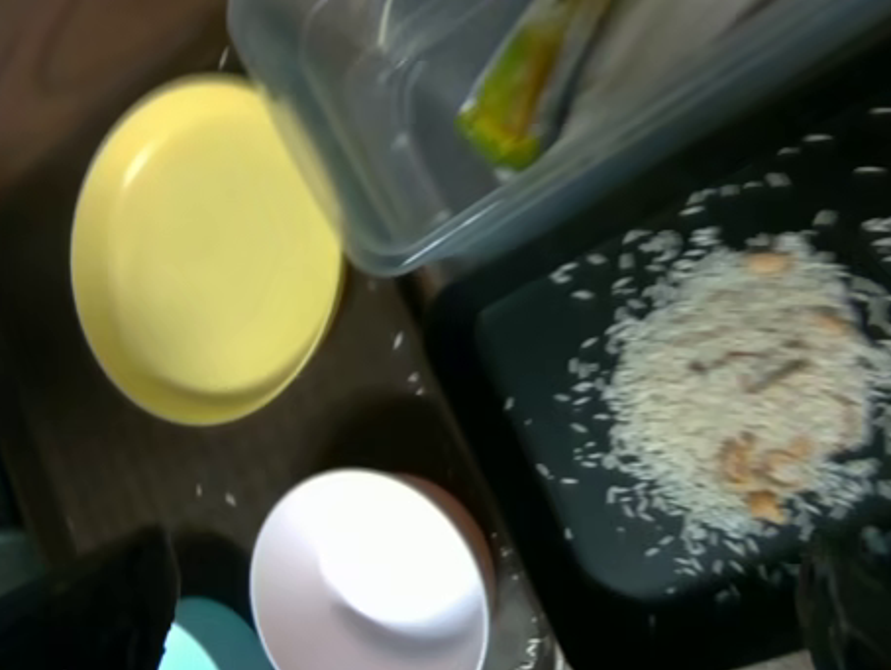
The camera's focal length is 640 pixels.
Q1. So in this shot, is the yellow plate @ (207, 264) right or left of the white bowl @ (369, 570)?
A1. Left.

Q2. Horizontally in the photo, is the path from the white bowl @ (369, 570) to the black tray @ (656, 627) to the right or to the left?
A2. Right.

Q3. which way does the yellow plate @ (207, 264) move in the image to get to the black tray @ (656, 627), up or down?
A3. Down.

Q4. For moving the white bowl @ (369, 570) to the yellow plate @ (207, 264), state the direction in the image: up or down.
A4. Up.

